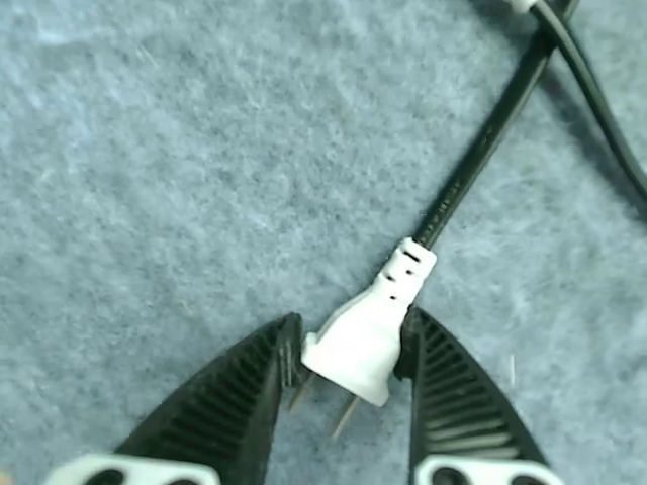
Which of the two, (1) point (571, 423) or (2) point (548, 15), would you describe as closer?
(2) point (548, 15)

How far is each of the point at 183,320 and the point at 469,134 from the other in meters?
0.09

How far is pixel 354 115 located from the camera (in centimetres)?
10.6

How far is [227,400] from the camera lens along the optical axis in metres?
0.09

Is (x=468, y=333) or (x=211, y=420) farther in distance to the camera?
(x=468, y=333)

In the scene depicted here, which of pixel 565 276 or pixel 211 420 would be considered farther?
pixel 565 276

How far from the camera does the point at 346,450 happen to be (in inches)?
5.08

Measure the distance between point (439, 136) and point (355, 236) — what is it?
31 mm

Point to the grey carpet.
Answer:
(153, 153)

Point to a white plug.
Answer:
[364, 345]

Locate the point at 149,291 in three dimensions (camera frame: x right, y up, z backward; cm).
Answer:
(-4.8, -1.3, -11.8)

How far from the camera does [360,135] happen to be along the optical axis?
10.8 cm

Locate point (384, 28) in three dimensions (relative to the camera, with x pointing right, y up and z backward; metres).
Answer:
(0.011, 0.048, -0.102)

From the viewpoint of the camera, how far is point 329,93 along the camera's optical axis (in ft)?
0.35

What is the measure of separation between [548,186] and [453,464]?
0.07 metres

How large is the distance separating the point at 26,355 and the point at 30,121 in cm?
6.1

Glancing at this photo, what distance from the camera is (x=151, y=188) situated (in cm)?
11.2

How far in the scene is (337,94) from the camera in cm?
10.5

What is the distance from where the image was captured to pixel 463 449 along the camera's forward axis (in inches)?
3.24
